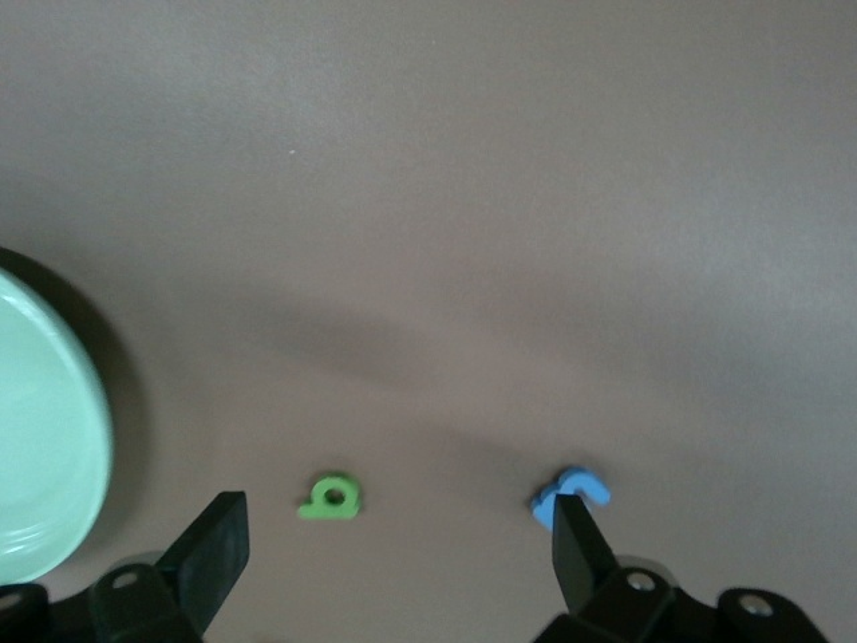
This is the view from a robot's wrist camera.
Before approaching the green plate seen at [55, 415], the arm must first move 19.5 cm to the left and 0.4 cm up.
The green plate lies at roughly 27.9 cm from the camera.
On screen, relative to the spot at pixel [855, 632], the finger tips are higher.
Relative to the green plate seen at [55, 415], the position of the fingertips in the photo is lower.
